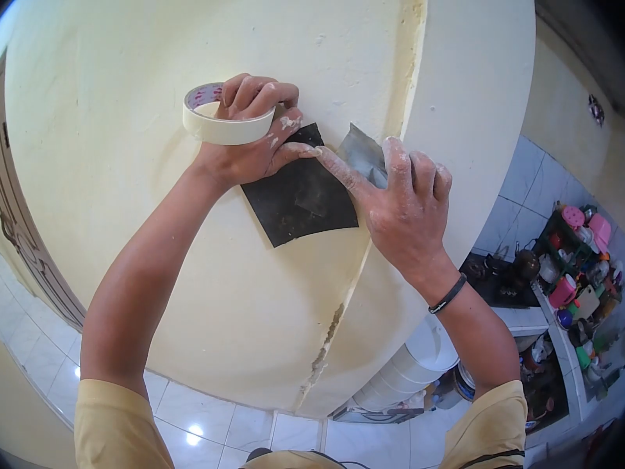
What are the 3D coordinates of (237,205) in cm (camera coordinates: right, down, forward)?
(-9.7, -3.8, 30.2)

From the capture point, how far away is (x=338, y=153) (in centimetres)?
24.2

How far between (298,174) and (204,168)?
10.4 centimetres

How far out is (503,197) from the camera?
3.182ft

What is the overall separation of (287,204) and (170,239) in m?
0.147

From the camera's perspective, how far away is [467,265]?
1007 millimetres

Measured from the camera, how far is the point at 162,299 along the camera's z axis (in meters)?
0.197

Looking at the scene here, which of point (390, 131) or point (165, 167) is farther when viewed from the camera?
point (165, 167)

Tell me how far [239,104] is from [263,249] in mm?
209

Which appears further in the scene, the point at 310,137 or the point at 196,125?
the point at 310,137

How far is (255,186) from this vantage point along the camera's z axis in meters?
0.283

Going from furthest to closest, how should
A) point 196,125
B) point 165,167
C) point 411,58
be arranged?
point 165,167
point 411,58
point 196,125

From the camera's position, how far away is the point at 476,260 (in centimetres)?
107.4

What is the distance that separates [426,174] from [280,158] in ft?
0.447

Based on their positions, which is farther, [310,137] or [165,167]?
[165,167]

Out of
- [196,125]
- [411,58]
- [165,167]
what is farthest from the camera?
[165,167]

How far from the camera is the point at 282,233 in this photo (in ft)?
1.044

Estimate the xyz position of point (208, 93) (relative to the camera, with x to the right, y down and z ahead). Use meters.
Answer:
(-0.100, -0.139, 0.191)

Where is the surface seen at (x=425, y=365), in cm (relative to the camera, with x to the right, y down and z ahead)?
(31.7, 35.8, 53.7)

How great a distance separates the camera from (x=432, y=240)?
217mm

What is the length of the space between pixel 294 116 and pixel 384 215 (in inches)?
4.84

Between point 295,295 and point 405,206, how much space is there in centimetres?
26.5

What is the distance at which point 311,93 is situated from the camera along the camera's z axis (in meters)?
0.214
